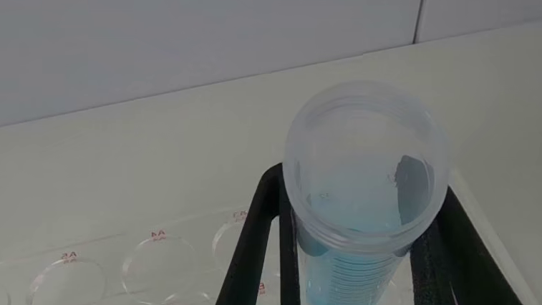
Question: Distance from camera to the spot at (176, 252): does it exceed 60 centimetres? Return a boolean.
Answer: false

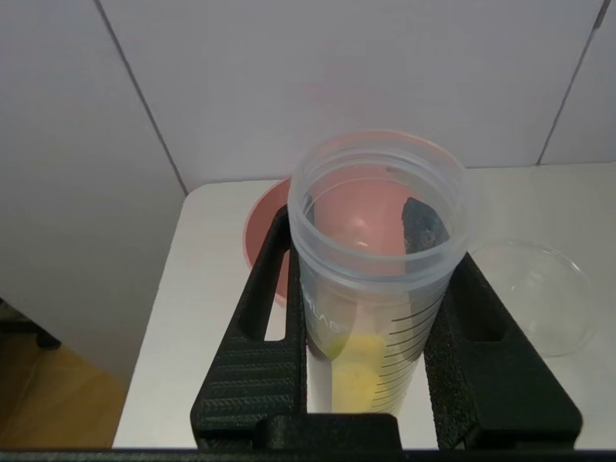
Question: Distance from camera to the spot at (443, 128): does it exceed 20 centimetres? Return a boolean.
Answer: true

